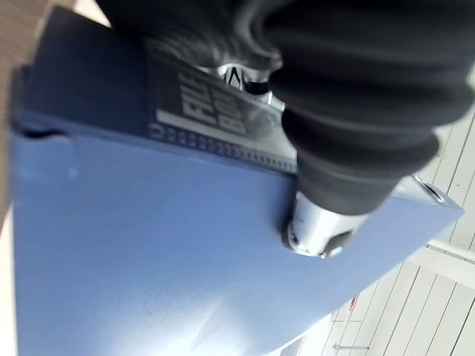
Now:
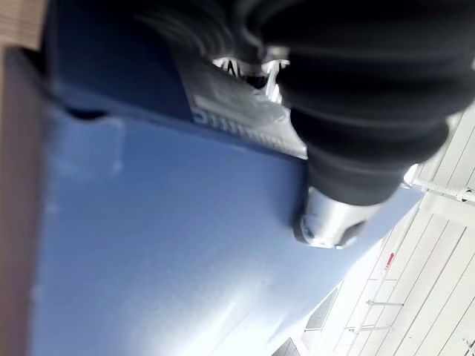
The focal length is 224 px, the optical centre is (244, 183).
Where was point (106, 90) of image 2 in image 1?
on the gripper
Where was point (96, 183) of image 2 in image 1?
out of view
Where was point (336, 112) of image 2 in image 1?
on the gripper
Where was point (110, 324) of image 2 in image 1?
out of view
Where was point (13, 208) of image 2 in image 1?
out of view
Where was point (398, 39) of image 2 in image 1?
on the gripper
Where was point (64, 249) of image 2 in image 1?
out of view
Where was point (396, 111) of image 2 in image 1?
on the gripper
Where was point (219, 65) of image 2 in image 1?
on the gripper
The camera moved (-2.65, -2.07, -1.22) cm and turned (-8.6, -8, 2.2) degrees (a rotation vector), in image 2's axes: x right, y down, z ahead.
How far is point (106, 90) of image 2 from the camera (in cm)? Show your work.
Same point in image 1: it moves with the camera, so can't triangulate
Depth by eye ≈ 3.8 cm
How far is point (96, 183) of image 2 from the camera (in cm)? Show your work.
Same point in image 1: out of view, so can't triangulate
Depth by eye ≈ 4.0 cm
